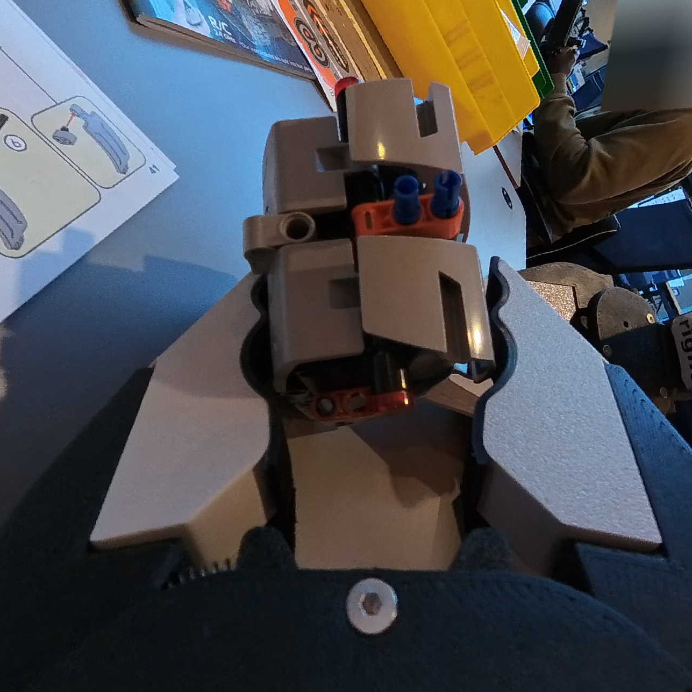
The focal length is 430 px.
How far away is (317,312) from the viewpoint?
8.4 centimetres

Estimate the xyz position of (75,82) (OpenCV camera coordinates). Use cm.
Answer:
(-9.0, -8.9, 14.6)

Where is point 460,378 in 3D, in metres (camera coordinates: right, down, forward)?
(0.050, 0.013, 0.184)

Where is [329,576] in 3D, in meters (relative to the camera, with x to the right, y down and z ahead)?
(-0.002, 0.028, 0.056)

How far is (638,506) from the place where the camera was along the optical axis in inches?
2.48

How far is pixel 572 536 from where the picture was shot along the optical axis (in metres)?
0.061

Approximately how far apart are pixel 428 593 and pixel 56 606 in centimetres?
4.6

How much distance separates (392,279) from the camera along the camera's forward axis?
79 millimetres

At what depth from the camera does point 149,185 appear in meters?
0.157

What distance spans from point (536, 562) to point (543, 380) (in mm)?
33

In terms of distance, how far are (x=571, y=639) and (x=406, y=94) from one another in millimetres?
98

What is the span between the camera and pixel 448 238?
0.283 ft

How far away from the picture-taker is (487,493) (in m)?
0.072

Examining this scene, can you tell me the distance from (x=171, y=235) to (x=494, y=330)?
120mm

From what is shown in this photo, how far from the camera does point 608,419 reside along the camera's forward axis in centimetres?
7.6

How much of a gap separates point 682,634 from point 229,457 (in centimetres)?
6.6

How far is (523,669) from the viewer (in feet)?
0.155

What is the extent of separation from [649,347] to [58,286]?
0.262 metres
